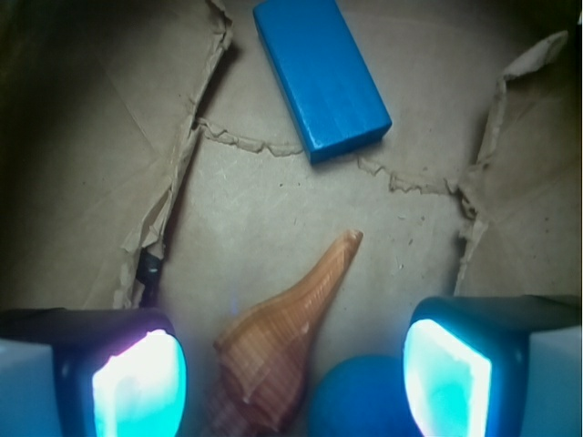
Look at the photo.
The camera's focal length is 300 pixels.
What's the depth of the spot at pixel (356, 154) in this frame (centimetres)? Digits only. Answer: 11.1
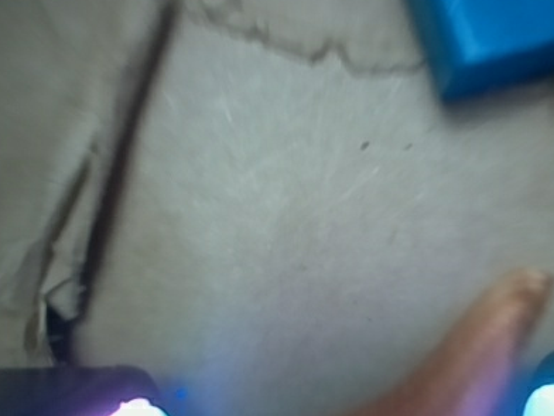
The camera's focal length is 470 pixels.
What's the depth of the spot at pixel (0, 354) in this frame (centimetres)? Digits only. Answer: 7.3
